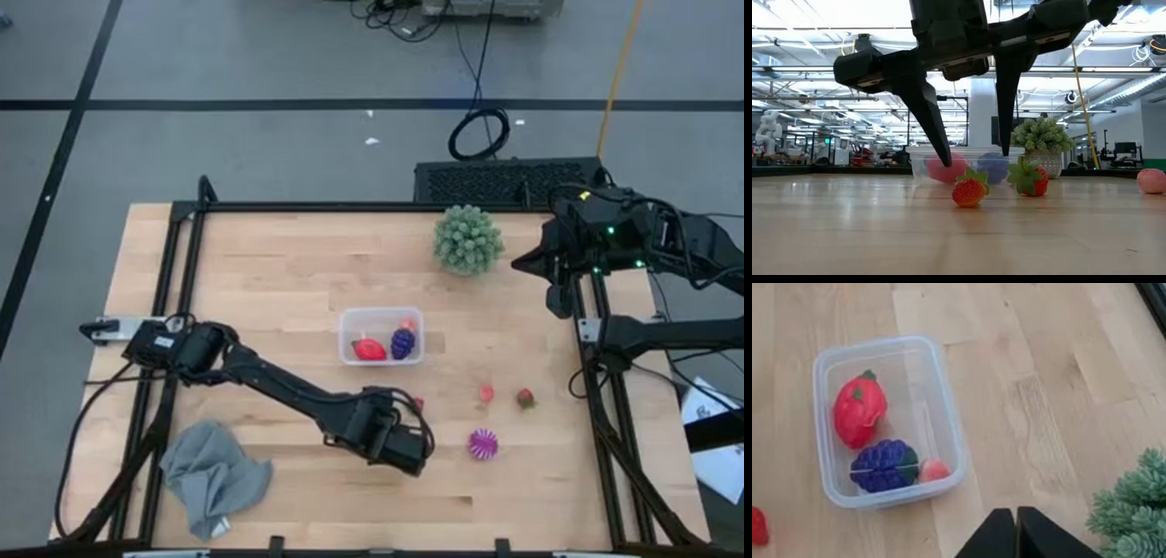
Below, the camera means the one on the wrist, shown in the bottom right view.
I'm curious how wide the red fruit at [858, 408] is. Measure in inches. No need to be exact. 2 inches.
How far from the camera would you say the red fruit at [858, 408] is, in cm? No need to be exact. 43 centimetres.
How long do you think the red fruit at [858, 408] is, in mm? 71 millimetres.
